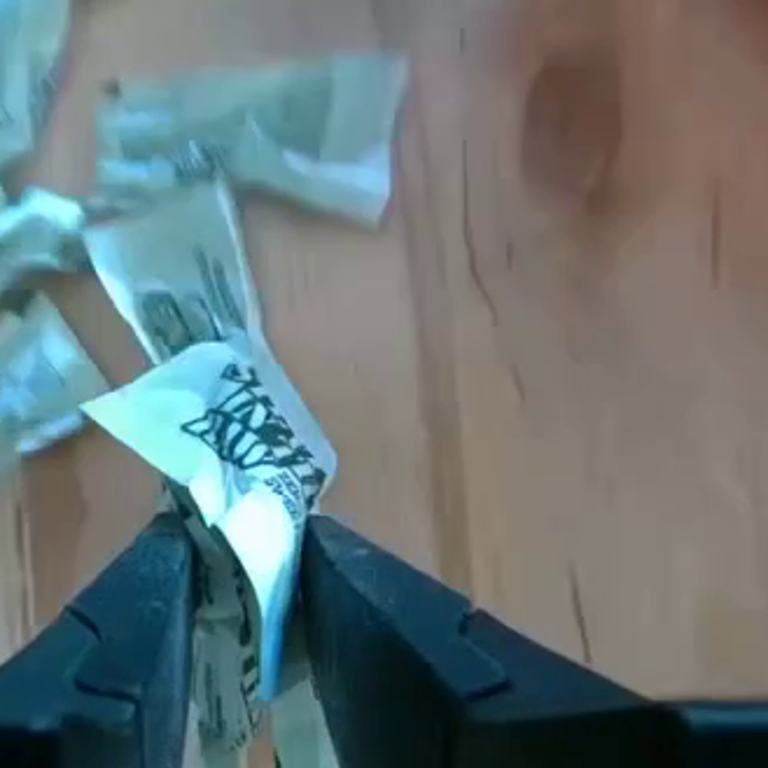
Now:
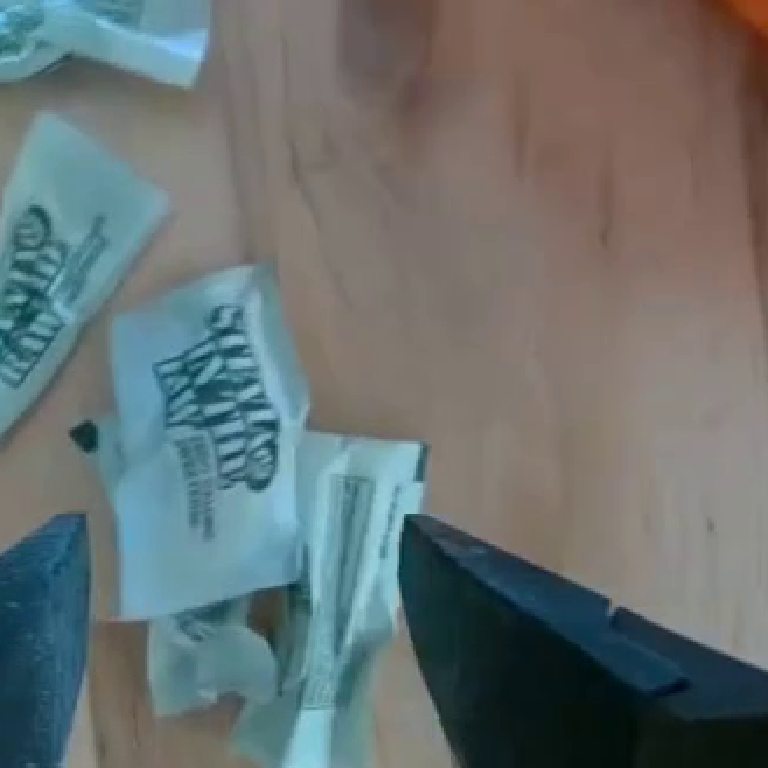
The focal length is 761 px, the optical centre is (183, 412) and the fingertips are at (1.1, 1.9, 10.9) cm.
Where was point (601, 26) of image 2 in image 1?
out of view
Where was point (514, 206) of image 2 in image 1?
[710, 309]
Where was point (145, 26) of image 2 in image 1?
[327, 156]
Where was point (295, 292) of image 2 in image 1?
[472, 394]
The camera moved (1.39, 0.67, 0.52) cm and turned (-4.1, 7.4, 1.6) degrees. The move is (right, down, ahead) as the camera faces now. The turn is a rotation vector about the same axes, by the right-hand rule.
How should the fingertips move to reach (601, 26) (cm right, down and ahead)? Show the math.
Same point in image 1: out of view, so can't triangulate
Depth ~ 12.4 cm
Right of the camera = (x - centre x) * depth / focal length = (601 - 183) * 12.4 / 761 = 6.8 cm
Down from the camera = (y - centre y) * depth / focal length = (26 - 412) * 12.4 / 761 = -6.3 cm
From the fingertips = (right, down, depth) - fingertips = (6.8, -6.3, 12.4) - (1.1, 1.9, 10.9) = (5.7, -8.2, 1.5) cm
Between the fingers? no
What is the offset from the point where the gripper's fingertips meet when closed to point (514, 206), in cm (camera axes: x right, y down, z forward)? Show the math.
Same point in image 1: (710, 309)
Lens distortion: small
Corrected for the turn = (710, 309) rotated by (4.1, -7.4, -1.6) degrees = (578, 250)
Parallax in x = 578 - 514 = 64 px
Pixels from centre = 578 - 183 = 395 px
Depth = (focal length * move right - pixels from centre * move ahead) / parallax = (761 * 1.39 - 395 * 0.52) / 64 = (1057.79 - 205.4) / 64 = 852.39 / 64 = 13.3 cm
Right of the camera = (x - centre x) * depth / focal length = (514 - 183) * 13.3 / 761 = 5.8 cm
Down from the camera = (y - centre y) * depth / focal length = (206 - 412) * 13.3 / 761 = -3.6 cm
From the fingertips = (right, down, depth) - fingertips = (5.8, -3.6, 13.3) - (1.1, 1.9, 10.9) = (4.7, -5.5, 2.4) cm
Between the fingers? no
